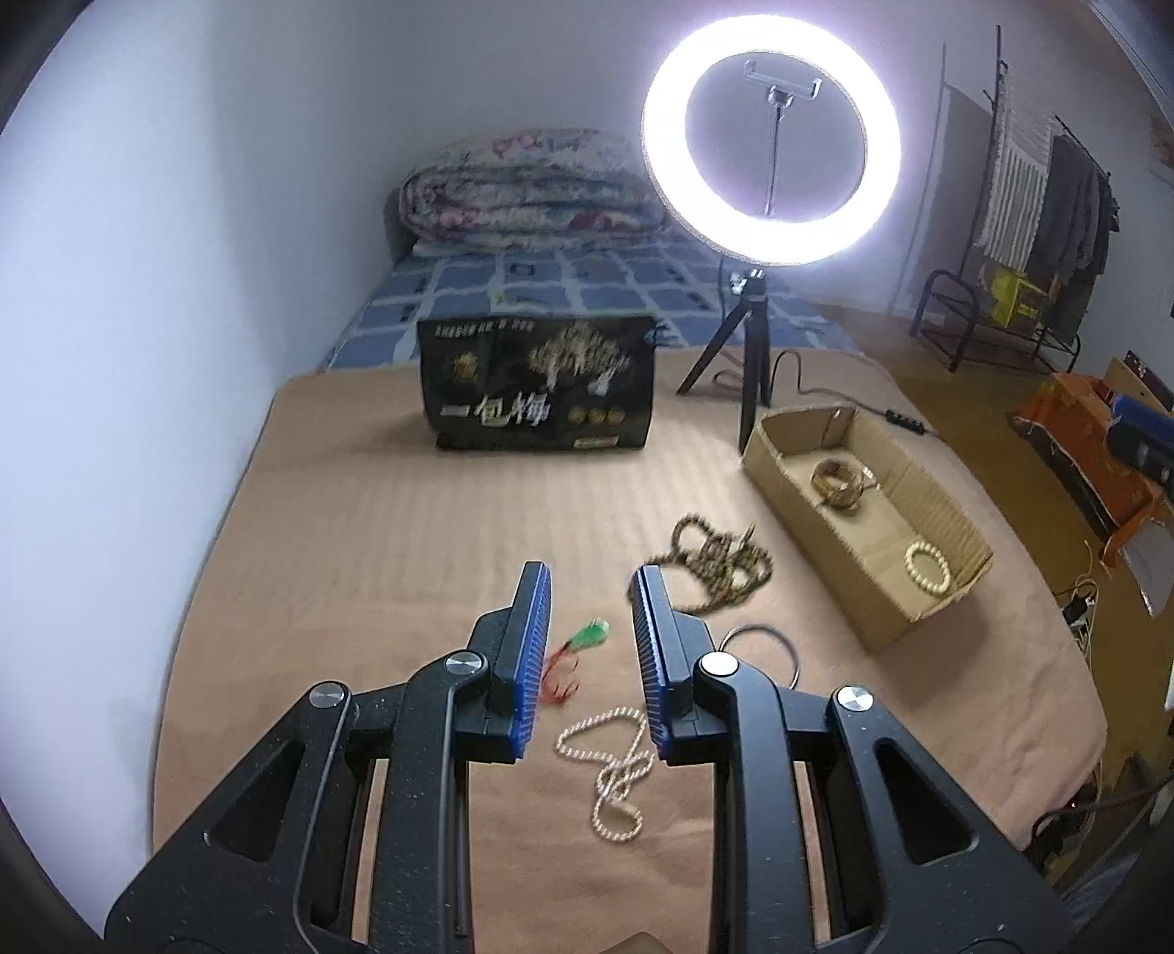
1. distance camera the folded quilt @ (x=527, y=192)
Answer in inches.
38.8 in
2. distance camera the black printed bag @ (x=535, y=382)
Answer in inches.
17.7 in
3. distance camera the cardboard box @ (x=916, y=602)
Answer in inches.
13.2 in
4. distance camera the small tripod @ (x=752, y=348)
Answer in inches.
18.3 in
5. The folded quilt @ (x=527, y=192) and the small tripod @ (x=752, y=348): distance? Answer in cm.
83.0 cm
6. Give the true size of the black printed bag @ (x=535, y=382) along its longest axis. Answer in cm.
23.7 cm
